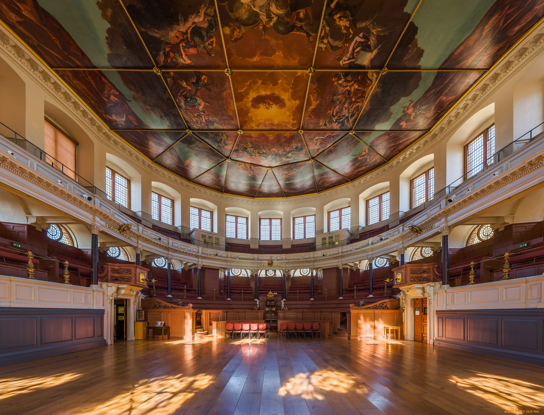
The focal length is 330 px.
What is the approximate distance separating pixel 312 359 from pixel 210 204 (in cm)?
1872

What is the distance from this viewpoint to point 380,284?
819 inches

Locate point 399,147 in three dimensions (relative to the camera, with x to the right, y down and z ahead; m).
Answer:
(7.46, -3.51, 19.20)

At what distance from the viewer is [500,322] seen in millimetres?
9766

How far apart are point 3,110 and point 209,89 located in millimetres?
7466

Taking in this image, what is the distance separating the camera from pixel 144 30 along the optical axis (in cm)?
1123

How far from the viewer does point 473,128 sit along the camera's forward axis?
1519 centimetres

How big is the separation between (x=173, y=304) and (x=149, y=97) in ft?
35.4

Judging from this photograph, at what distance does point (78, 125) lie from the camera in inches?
586

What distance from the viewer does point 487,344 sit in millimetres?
10180

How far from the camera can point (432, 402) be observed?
191 inches

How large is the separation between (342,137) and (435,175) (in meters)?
5.22

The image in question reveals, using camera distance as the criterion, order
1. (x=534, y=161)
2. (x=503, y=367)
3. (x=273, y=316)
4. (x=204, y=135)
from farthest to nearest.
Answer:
(x=273, y=316) > (x=204, y=135) > (x=534, y=161) > (x=503, y=367)

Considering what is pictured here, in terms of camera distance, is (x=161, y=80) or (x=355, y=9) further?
(x=161, y=80)

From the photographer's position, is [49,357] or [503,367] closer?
[503,367]

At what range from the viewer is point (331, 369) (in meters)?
7.56

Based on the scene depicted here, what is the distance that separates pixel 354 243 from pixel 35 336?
18369mm

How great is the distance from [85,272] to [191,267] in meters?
9.56

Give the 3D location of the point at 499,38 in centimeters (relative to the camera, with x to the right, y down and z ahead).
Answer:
(780, -580, 1123)

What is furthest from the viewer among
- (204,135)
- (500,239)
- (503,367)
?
(204,135)

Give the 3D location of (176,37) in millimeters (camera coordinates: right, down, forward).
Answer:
(-3374, -6019, 11609)

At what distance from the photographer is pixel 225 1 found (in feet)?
34.2

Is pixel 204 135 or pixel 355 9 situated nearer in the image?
pixel 355 9
